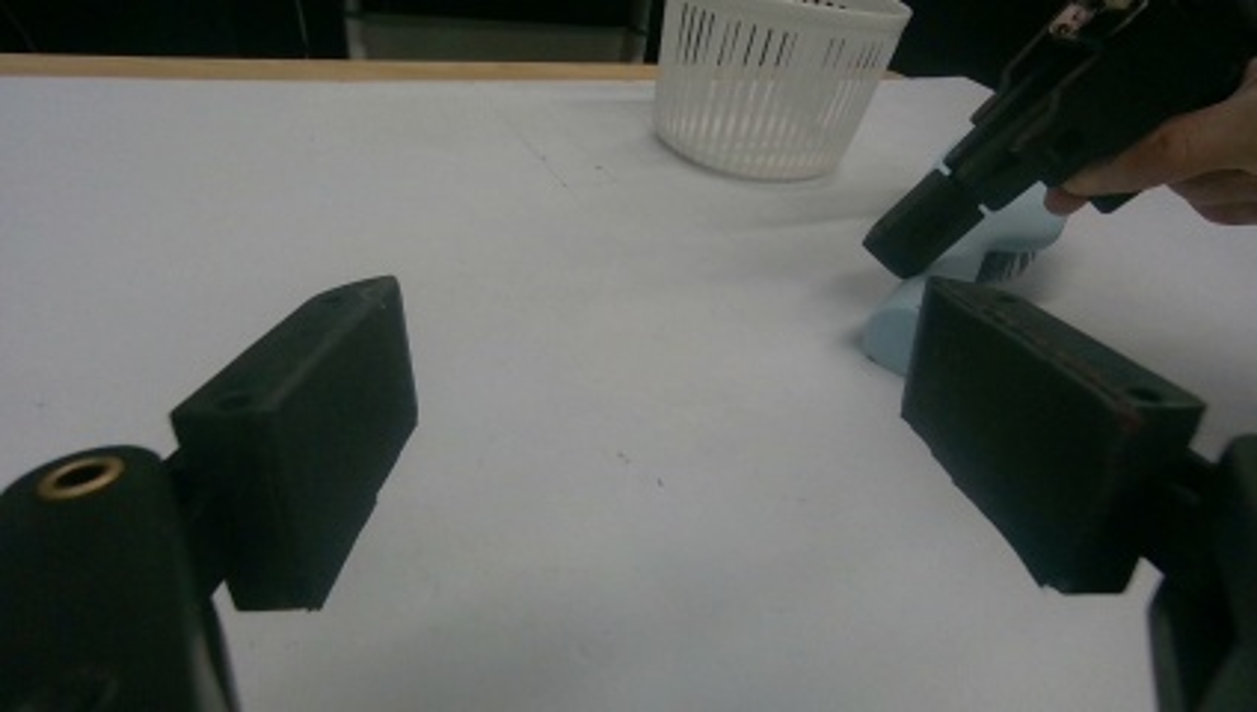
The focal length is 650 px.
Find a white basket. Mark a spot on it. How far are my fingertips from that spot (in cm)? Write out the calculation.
Where the fingertips would meet: at (657, 328), depth ≈ 10.8 cm
White basket: at (769, 63), depth ≈ 32.8 cm
Ahead = object depth - fingertip depth = 32.8 - 10.8 = 22.0 cm
Right of the fingertips ≈ 6.7 cm
Down from the fingertips ≈ -14.5 cm
Total distance = √(ahead² + right² + down²) = √(22.0² + 6.7² + (-14.5)²) = 27.2 cm
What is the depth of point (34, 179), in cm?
25.1
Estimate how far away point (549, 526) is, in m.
0.172
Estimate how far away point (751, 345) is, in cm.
25.3
